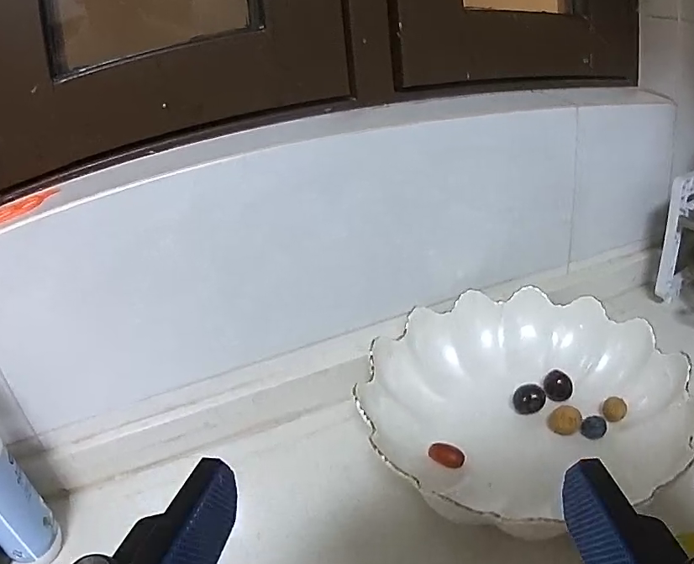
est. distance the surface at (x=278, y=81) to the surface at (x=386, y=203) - 0.149 meters
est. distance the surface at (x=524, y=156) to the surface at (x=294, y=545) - 0.410 meters
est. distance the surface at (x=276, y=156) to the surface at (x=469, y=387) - 0.273 meters
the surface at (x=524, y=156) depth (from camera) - 0.482 meters
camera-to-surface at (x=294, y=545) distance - 0.354 meters
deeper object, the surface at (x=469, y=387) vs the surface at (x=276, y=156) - The surface at (x=469, y=387)
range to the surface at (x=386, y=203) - 0.449 meters
